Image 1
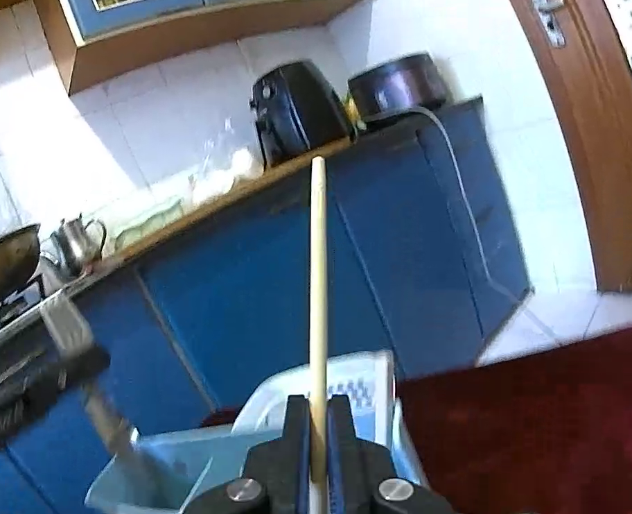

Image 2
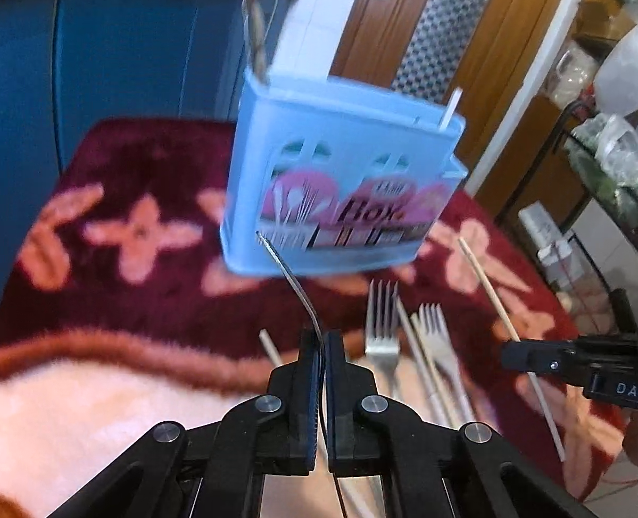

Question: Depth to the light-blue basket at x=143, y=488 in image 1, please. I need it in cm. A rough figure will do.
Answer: 24 cm

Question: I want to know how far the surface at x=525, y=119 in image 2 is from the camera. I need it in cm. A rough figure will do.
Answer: 116 cm

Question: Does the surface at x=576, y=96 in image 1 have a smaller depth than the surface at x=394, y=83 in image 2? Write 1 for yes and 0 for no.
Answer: 1

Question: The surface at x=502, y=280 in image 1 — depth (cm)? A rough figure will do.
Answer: 140 cm

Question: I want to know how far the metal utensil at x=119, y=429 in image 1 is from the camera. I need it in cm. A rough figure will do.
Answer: 24 cm

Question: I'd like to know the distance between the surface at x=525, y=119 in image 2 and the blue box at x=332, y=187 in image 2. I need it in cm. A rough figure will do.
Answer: 143 cm

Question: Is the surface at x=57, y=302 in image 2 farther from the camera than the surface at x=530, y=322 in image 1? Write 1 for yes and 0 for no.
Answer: 0

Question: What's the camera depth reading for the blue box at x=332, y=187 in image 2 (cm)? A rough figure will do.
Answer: 21 cm

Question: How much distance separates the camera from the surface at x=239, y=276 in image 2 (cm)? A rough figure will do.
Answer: 25 cm

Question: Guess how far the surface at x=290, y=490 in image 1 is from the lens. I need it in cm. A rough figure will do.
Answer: 8 cm

